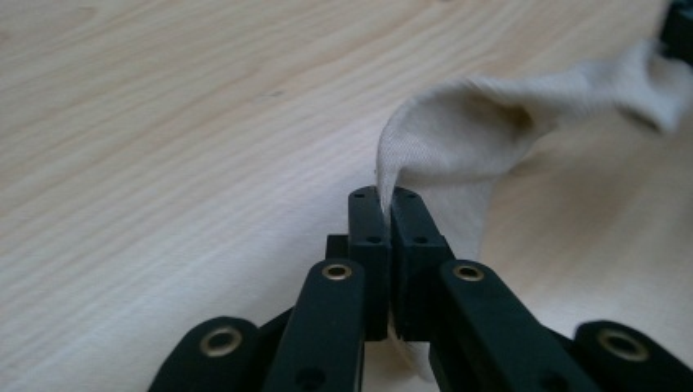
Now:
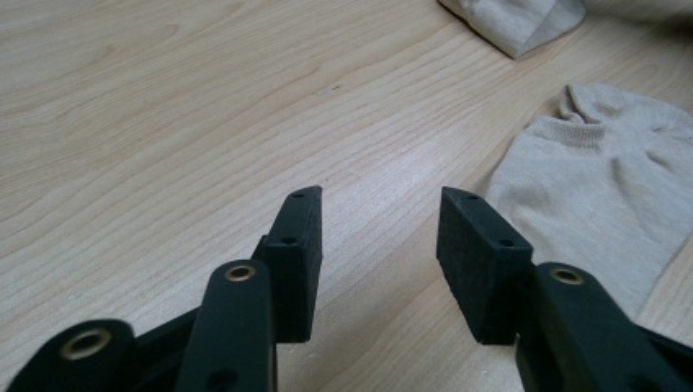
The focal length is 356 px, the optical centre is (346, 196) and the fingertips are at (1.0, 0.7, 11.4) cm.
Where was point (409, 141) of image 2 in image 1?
[356, 163]
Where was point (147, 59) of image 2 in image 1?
[50, 52]
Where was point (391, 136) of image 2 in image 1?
[335, 156]
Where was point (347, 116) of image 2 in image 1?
[286, 130]
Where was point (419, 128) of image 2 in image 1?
[369, 146]
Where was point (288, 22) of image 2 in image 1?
[228, 8]
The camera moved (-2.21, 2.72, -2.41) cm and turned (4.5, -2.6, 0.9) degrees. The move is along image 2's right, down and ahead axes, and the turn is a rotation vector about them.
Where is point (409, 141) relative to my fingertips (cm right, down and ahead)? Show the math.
Match in image 1: (356, 163)
Lens distortion: small
With the camera's turn undone = (356, 163) rotated by (-4.5, 2.6, -0.9) degrees = (372, 191)
Shift in y = 191 − 141 = 50 px
Pixels from centre = 191 − 196 = -5 px
Depth = (focal length × move down − pixels from centre × move ahead) ÷ shift = (356 × 2.72 − (-5) × (-2.41)) ÷ 50 = (968.32 − 12.05) ÷ 50 = 956.27 ÷ 50 = 19.1 cm
Right of the camera = (x − centre x) × depth ÷ focal length = (409 − 346) × 19.1 ÷ 356 = 3.4 cm
Down from the camera = (y − centre y) × depth ÷ focal length = (141 − 196) × 19.1 ÷ 356 = -3.0 cm
From the fingertips = (right, down, depth) − fingertips = (3.4, -3.0, 19.1) − (1.0, 0.7, 11.4) = (2.4, -3.7, 7.7) cm
Between the fingers? no
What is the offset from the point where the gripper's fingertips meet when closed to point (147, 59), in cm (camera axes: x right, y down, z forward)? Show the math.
Match in image 1: (50, 52)
Lens distortion: small
With the camera's turn undone = (50, 52) rotated by (-4.5, 2.6, -0.9) degrees = (82, 92)
Shift in x = 82 − 147 = -65 px
Pixels from centre = 82 − 346 = -264 px
Depth = (focal length × move right − pixels from centre × move ahead) ÷ shift = (356 × (-2.21) − (-264) × (-2.41)) ÷ (-65) = (-786.76 − 636.24) ÷ (-65) = -1423 ÷ (-65) = 21.9 cm
Right of the camera ≈ -12.4 cm
Down from the camera ≈ -8.5 cm
From the fingertips = (right, down, depth) − fingertips = (-12.4, -8.5, 21.9) − (1.0, 0.7, 11.4) = (-13.4, -9.2, 10.5) cm
Between the fingers? no
